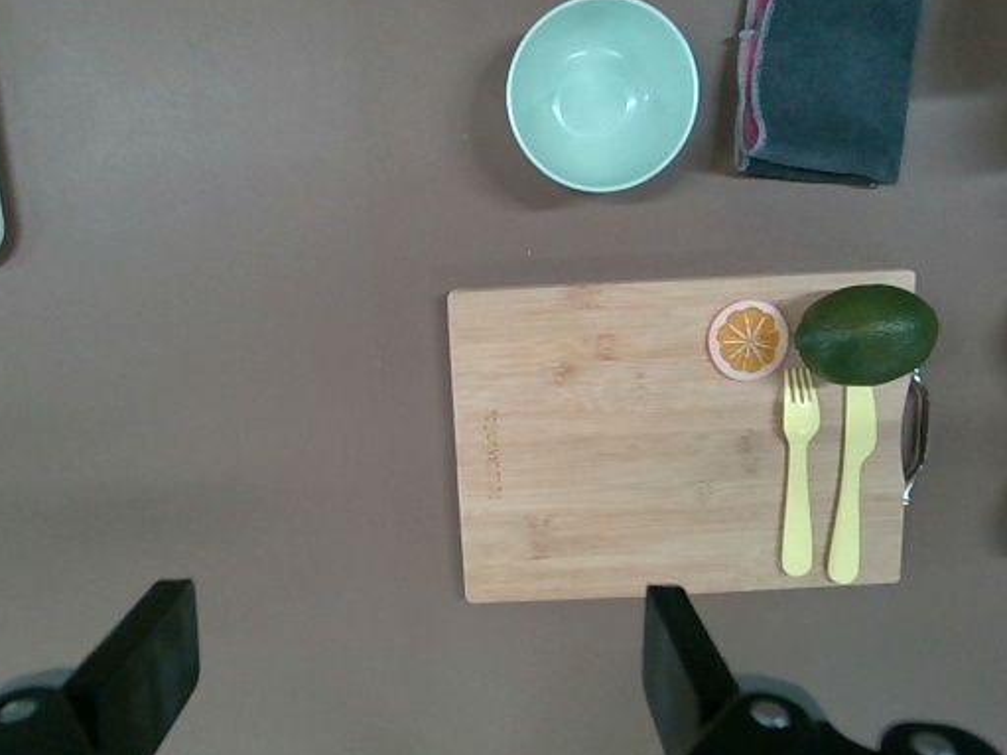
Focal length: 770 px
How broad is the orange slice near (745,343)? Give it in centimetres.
5.5
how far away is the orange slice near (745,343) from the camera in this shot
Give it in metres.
0.534
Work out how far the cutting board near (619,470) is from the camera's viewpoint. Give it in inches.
21.9
